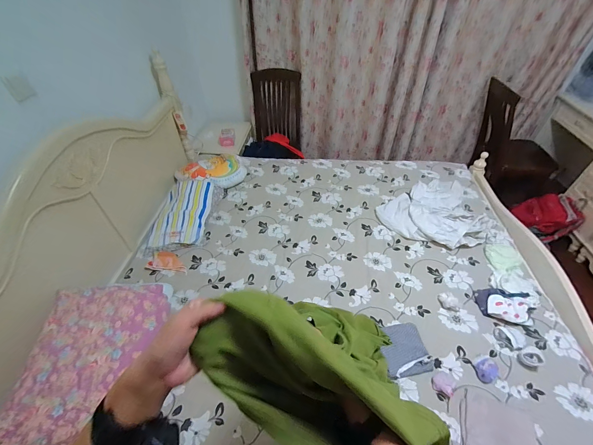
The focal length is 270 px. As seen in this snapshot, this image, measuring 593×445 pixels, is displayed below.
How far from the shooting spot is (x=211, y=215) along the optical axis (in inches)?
61.67

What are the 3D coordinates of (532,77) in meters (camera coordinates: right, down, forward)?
(1.746, -1.072, 2.000)

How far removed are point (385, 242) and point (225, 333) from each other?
1.267 meters

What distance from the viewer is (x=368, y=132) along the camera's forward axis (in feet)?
7.334

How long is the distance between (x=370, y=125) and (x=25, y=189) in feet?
6.855

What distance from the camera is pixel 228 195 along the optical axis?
168.4 centimetres

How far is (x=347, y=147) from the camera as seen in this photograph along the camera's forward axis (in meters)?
2.367

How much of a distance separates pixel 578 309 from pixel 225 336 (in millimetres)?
1473

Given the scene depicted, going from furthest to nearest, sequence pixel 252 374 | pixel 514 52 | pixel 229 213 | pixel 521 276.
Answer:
pixel 514 52 → pixel 229 213 → pixel 521 276 → pixel 252 374

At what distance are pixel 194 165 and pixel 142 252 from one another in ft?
1.993

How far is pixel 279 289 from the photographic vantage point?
1.266 m

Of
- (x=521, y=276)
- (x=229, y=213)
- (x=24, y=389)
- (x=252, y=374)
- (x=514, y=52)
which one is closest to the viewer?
(x=252, y=374)

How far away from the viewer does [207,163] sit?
168.5cm

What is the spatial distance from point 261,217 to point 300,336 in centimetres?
132.8

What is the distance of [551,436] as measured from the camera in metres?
0.851

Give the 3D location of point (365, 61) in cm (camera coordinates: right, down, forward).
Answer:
(49.5, -115.4, 193.4)

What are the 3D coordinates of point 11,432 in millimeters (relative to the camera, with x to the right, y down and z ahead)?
(-744, 548, 704)

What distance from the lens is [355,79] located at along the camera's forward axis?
200.3cm

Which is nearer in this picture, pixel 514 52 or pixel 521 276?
pixel 521 276

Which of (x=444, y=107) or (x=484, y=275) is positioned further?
(x=444, y=107)

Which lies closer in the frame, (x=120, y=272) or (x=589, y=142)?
(x=120, y=272)

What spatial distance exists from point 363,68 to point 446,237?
4.500 feet

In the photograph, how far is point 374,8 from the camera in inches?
67.85
